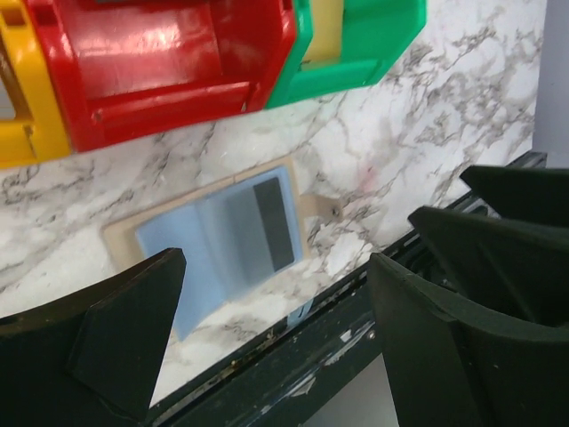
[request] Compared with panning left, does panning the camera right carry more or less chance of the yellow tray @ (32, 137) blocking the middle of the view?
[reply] less
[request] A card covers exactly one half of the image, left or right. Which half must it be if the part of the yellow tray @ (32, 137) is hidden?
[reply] left
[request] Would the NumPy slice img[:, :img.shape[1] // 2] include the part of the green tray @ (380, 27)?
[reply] no
